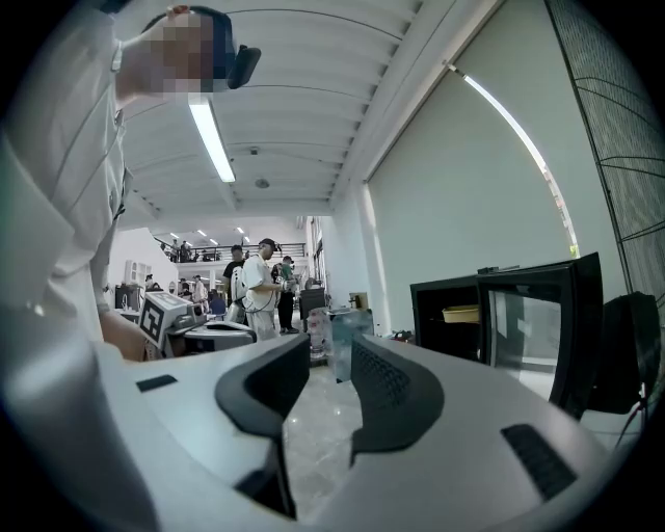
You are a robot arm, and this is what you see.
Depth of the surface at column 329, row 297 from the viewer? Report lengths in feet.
11.4 ft
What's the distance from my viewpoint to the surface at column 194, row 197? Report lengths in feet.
7.0 ft
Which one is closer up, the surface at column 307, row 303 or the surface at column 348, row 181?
the surface at column 348, row 181
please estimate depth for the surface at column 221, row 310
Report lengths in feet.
9.8 ft
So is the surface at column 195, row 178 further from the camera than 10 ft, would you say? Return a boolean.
false
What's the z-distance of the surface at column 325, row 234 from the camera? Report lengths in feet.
11.7 ft
